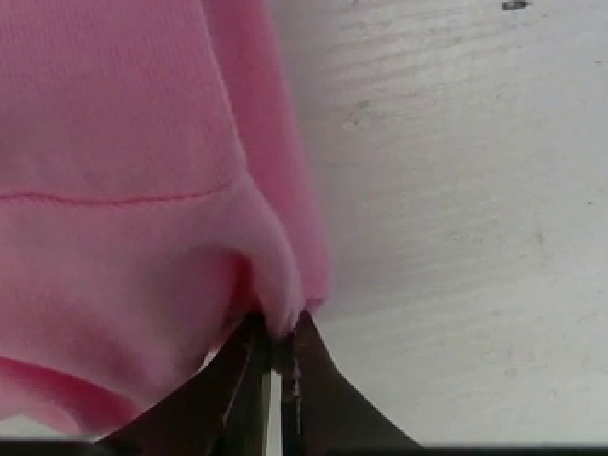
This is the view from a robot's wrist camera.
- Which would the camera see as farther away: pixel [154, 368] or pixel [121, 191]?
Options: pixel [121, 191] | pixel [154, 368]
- pixel [154, 368]
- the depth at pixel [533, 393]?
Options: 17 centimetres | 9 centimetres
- 17 centimetres
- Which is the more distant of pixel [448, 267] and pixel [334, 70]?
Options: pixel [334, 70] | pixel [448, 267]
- pixel [448, 267]
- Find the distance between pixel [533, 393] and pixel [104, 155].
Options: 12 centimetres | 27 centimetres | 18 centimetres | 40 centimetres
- 12 centimetres
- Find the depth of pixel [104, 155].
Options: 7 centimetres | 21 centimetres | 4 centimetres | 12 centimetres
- 12 centimetres
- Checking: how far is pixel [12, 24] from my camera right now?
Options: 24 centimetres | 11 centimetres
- 11 centimetres
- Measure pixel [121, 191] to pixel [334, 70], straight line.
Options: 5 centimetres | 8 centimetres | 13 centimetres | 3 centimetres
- 5 centimetres
